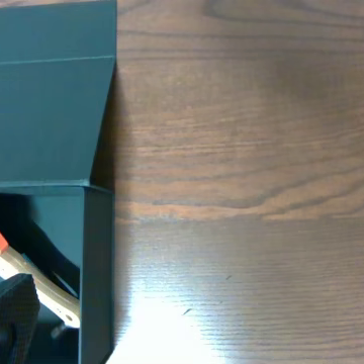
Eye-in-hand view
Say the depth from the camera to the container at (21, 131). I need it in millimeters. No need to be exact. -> 347 mm
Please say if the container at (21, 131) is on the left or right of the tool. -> Left
